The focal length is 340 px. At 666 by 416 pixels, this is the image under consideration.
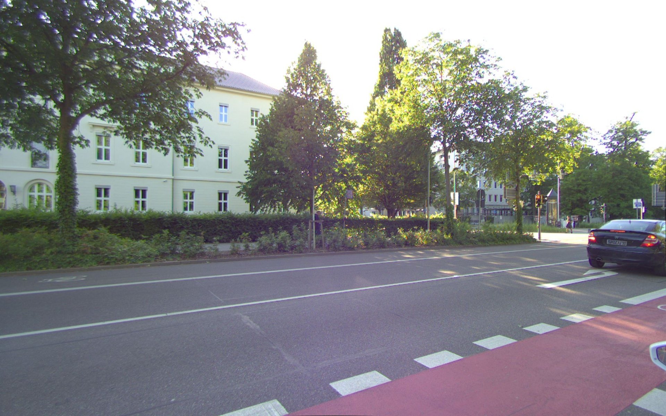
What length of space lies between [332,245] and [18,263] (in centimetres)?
1014

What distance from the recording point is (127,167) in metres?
28.3

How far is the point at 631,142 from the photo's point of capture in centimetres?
5377

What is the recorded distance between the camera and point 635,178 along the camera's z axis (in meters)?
52.7

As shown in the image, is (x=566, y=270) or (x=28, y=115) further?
(x=28, y=115)

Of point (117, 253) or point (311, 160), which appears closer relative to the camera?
point (117, 253)

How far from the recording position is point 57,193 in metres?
10.3

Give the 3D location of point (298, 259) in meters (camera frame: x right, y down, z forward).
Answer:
(-1.26, 1.60, 11.58)

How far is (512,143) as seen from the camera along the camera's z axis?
21978mm

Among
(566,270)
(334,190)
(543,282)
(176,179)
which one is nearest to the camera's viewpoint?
(543,282)

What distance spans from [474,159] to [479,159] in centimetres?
112

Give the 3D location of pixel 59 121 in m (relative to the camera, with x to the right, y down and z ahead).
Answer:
(-8.33, -2.58, 10.30)

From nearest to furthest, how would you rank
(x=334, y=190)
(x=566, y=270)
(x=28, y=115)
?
(x=566, y=270) < (x=28, y=115) < (x=334, y=190)

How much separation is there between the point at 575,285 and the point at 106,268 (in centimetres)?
1174

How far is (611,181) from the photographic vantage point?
5256 centimetres

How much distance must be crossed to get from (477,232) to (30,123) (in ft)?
69.6

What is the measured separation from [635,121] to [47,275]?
7102 cm

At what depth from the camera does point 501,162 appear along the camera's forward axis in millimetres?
21810

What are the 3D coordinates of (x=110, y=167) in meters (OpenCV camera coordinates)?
(-18.27, -3.37, 27.67)

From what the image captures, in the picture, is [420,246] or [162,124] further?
[420,246]

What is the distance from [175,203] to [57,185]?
21.1 metres

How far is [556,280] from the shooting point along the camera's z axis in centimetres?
763

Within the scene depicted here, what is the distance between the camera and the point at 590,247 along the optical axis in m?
9.47
